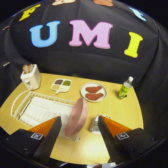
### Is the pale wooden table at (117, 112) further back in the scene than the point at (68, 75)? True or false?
false

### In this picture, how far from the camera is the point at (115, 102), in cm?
Somewhere near 50.2 cm.

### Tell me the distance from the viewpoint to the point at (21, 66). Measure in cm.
70.7 cm from the camera.

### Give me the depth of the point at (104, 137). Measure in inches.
Close to 3.5 in.

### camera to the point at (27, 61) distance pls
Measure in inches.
Roughly 27.9 in.

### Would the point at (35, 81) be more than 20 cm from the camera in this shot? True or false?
true

